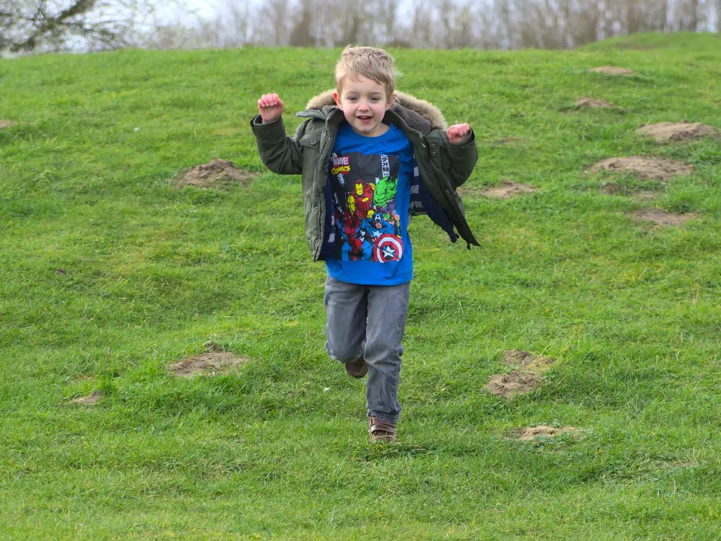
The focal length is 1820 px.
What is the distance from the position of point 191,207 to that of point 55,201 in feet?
4.48

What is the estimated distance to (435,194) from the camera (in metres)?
9.76

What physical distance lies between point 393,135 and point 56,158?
11.2m

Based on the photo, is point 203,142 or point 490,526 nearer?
point 490,526

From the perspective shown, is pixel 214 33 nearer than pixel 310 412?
No

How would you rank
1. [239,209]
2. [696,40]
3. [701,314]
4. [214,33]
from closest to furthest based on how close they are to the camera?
1. [701,314]
2. [239,209]
3. [696,40]
4. [214,33]

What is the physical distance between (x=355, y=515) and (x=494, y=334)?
5170 millimetres

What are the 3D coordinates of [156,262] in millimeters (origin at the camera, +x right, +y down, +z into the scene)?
(-1778, -71, 15845)

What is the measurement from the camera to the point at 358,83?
9.16 m

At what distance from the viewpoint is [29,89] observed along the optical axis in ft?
84.2

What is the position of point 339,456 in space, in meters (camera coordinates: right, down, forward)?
(-0.11, 0.99, 9.69)

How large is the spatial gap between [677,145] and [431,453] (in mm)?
11972

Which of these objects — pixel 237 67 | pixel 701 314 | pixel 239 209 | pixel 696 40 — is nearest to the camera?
pixel 701 314

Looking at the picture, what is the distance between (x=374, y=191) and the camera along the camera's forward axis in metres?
9.58

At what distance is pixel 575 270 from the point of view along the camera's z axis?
15704 mm

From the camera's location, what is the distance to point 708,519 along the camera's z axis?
8.07 meters

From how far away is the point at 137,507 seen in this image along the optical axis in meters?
8.40

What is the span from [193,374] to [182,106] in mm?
12874

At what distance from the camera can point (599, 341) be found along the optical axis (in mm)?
12728

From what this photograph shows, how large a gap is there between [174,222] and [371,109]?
8.59m

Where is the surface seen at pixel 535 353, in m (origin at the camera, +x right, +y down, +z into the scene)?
(1.19, 0.57, 12.42)

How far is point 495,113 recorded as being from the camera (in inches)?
916

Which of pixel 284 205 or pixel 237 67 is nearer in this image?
pixel 284 205
